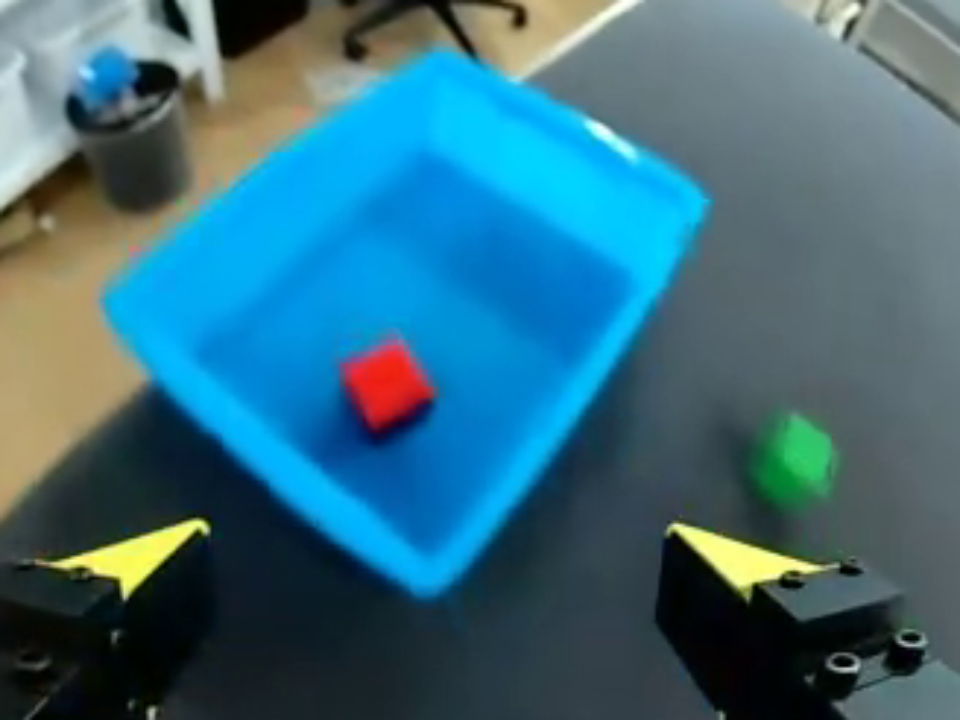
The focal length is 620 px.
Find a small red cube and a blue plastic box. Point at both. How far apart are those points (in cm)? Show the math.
Small red cube: pixel (387, 387), depth ≈ 25.2 cm
Blue plastic box: pixel (458, 218), depth ≈ 34.6 cm
Gap in the image plane ≈ 8.9 cm
Depth gap = 34.6 - 25.2 = 9.4 cm
Distance = √(gap in the image plane² + depth gap²) = √(8.9² + 9.4²) = 12.9 cm
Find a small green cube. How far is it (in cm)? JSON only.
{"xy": [797, 460], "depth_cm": 25.3}
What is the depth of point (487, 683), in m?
0.217
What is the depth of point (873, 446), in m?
0.292
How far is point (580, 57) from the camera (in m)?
0.464
